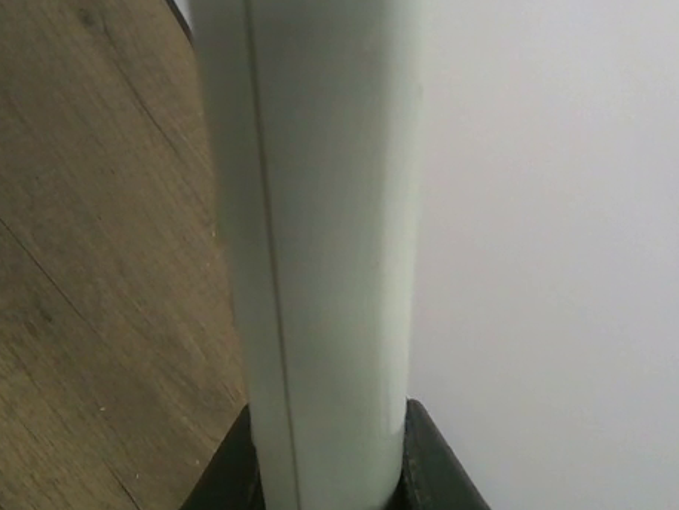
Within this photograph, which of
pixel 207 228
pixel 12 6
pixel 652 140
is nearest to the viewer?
pixel 12 6

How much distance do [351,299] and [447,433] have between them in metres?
0.59

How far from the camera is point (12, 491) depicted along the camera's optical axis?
0.23 m

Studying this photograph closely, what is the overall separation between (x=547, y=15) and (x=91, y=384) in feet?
1.22

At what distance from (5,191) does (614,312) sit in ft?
1.50

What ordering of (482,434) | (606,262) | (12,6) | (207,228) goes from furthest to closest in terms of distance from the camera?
(482,434) > (606,262) > (207,228) > (12,6)

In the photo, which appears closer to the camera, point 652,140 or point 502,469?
point 652,140

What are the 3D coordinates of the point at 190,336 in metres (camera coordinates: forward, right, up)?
(0.343, -0.086, -0.047)

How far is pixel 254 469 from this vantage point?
2.75 inches

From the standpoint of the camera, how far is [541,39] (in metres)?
0.41

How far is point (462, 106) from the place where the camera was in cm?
44.7

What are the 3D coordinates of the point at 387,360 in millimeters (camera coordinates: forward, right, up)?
(61, 5, -11)

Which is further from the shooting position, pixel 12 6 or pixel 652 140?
pixel 652 140

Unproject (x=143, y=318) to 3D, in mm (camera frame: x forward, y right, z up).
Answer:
(316, -105, -34)

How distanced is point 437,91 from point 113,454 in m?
0.33

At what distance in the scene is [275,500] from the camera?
6.9cm

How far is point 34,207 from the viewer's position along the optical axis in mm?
279

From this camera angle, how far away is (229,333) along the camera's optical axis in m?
0.37

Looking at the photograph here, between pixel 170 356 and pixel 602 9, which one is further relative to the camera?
pixel 602 9

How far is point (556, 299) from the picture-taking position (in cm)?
50.3

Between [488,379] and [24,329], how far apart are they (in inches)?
16.74

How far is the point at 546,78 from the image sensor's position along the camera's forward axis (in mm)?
420
